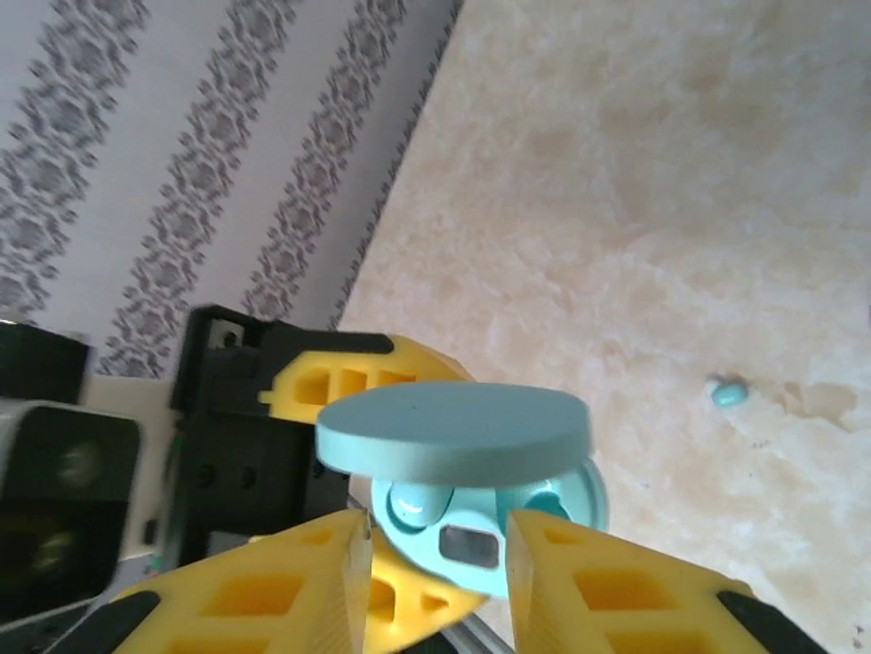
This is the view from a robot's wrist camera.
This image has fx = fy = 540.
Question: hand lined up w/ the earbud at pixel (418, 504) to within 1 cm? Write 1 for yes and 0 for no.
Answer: 0

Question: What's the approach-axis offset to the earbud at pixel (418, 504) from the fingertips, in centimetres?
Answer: 3 cm

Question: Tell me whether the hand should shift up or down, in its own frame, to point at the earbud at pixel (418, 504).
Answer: down

